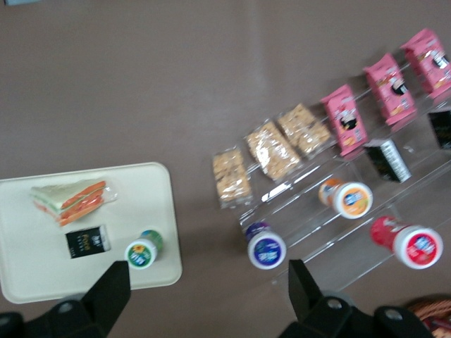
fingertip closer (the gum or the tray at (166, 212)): the gum
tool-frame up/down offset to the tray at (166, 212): 0.091 meters down
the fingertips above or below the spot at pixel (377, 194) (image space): below
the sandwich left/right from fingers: 0.279 meters to the left
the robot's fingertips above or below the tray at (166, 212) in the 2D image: below
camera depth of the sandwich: 0.488 meters
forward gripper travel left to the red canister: 0.196 meters
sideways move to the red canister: 0.249 meters to the right
